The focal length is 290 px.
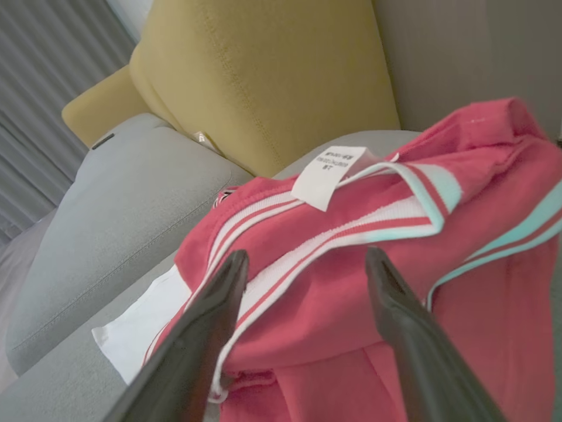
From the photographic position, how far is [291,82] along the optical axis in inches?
18.74

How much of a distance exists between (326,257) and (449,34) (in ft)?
1.643

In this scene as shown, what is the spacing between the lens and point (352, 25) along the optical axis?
1.598ft

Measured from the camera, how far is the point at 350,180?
0.126 metres

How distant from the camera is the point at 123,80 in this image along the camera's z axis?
236.7 cm

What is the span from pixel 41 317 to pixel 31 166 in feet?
10.912

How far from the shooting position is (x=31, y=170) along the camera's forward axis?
3.033 metres

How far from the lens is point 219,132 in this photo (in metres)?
0.682

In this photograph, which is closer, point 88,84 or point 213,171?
point 213,171

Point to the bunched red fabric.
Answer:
(338, 295)

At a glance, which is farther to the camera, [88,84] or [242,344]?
[88,84]

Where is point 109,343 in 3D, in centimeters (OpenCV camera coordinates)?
(-16.0, 12.3, 26.7)

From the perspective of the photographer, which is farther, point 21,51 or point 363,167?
point 21,51

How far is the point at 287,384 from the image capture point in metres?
0.124

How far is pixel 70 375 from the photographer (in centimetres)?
26.5

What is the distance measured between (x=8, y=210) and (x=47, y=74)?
139.7 centimetres

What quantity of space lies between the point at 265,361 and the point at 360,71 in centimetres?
53.0

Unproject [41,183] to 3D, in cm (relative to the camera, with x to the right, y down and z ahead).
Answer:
(-245.0, -28.1, 309.4)
